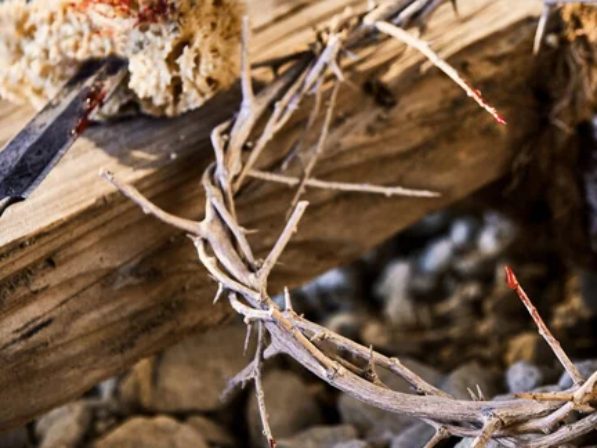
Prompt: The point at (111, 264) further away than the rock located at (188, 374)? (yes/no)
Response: no

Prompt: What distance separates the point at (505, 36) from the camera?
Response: around 68.4 cm

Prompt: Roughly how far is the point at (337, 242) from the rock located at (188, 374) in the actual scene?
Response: around 10.5 cm

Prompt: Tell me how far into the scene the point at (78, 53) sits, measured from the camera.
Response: around 62.4 cm

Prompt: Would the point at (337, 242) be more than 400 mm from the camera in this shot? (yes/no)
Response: yes

